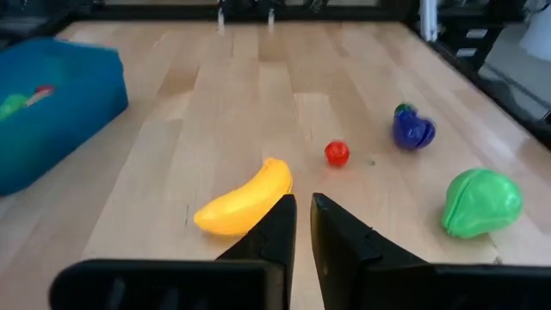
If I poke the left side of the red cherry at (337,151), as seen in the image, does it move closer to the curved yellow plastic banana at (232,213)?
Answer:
no
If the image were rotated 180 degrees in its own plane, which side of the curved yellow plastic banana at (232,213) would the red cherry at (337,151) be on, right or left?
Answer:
left
